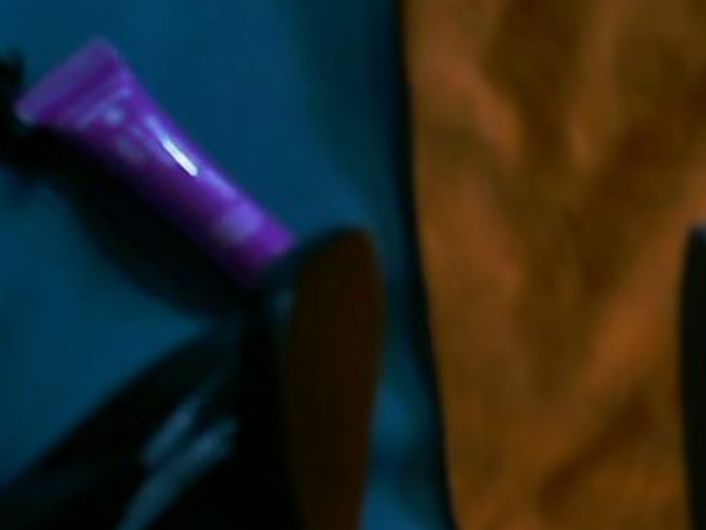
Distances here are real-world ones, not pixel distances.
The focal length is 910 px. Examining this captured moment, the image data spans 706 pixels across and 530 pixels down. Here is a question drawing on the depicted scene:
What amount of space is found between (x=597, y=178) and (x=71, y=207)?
0.413ft

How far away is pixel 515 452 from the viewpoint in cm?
22.1

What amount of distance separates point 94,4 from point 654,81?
0.455 ft

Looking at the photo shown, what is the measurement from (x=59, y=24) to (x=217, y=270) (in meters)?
0.068

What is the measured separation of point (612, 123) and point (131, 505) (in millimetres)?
193

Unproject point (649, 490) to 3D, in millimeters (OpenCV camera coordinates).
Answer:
(75, 57, 219)

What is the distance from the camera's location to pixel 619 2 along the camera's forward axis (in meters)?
0.245

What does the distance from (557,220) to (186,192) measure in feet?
0.291

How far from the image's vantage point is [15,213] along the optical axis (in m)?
0.228

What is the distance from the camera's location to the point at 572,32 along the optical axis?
0.243 m

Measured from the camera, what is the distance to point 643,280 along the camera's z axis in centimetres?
23.0

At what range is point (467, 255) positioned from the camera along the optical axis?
0.230 meters

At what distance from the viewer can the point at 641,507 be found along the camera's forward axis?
0.716 feet

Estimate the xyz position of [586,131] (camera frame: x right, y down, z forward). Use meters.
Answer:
(0.061, -0.035, 0.238)

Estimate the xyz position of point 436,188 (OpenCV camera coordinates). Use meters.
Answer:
(0.022, -0.019, 0.234)

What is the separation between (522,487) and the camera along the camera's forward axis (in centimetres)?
21.9

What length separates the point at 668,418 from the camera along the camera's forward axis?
0.730 ft

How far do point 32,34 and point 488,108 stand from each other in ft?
0.349
